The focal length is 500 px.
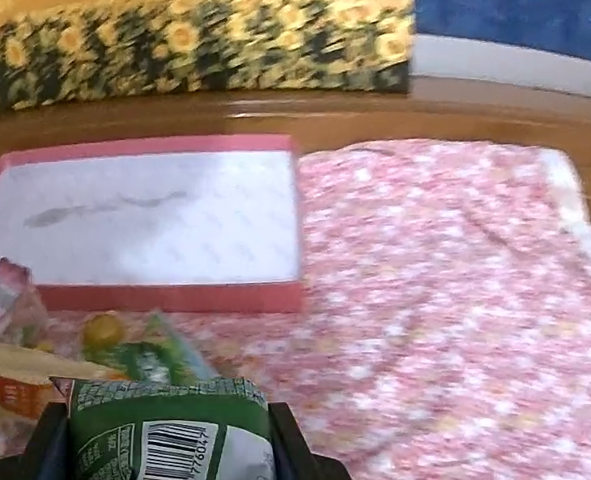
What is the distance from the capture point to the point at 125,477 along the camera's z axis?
0.083 metres

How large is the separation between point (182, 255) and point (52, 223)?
128mm

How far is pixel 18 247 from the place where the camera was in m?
0.367

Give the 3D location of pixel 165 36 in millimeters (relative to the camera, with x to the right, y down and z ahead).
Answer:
(-114, -196, 435)

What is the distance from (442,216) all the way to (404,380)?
0.184 m

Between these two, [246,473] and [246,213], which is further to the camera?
[246,213]

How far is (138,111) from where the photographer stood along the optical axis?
443 mm

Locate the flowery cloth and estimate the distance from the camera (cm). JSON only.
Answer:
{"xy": [494, 351], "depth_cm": 30.3}

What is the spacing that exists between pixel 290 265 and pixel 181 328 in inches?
3.71

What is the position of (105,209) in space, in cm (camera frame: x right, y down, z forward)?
(-16.1, -2.8, 40.3)

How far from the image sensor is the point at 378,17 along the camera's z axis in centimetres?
43.8

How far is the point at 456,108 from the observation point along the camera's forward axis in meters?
0.468

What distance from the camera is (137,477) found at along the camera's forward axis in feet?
0.270

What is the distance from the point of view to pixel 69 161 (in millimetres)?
432

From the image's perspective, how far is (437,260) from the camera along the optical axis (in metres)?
0.374

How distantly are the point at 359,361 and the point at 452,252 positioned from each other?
13.7 cm

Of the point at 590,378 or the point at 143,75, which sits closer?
the point at 590,378

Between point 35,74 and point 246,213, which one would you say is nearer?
point 246,213
